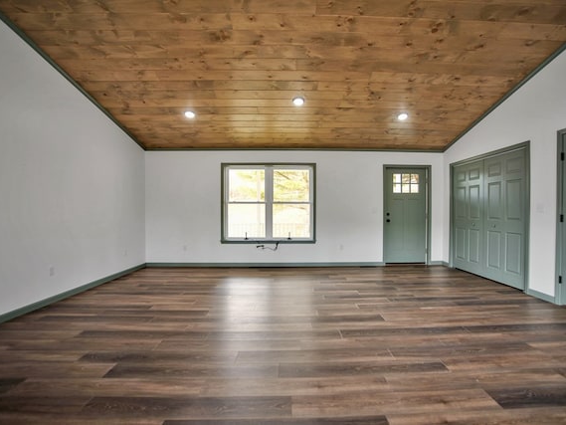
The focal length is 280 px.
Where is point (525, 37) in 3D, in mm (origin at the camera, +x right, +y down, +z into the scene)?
(2759, -1986, 3006)

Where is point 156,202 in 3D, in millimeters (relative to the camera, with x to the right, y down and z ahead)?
(-2506, -197, 5666)

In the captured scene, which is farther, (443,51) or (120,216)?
(120,216)

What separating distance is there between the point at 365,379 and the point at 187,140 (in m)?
4.94

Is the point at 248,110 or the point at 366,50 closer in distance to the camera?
the point at 366,50

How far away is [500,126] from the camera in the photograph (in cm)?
410

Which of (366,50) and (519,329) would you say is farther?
(366,50)

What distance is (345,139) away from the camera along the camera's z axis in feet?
17.1

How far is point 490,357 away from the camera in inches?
81.3

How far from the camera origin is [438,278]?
4551mm

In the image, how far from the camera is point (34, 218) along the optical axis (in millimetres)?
3321

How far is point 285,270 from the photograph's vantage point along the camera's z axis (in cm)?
532

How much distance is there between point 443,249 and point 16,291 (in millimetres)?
6624

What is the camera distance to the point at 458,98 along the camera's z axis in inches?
157

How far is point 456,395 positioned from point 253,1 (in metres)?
3.70

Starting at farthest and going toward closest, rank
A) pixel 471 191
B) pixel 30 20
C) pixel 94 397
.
pixel 471 191 → pixel 30 20 → pixel 94 397

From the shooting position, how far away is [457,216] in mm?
5190

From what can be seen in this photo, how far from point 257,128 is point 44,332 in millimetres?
3861

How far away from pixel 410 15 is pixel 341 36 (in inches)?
28.3

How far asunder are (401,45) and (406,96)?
37.1 inches

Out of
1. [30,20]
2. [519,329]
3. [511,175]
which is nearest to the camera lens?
[519,329]

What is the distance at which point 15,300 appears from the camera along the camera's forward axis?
3.09 m

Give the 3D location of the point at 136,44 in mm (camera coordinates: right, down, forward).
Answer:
(-1685, -1948, 3302)
